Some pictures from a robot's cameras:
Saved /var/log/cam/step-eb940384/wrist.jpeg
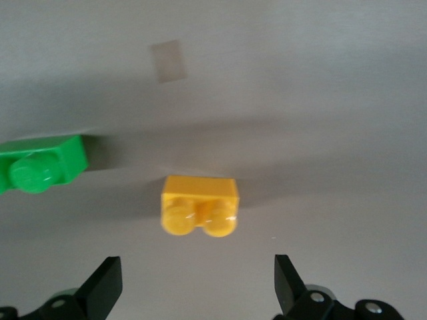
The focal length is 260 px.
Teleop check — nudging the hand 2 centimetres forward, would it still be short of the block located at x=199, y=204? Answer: Yep.
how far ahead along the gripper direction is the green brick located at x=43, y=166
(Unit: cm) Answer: 2.2
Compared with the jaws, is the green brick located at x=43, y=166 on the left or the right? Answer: left
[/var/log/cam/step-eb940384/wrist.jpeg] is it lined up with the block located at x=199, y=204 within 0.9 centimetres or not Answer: Nope.
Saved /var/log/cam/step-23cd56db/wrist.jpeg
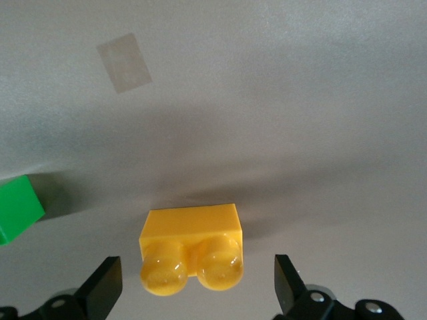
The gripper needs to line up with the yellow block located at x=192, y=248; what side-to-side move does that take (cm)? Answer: 0.4 left
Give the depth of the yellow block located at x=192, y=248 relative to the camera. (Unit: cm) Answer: 15.7
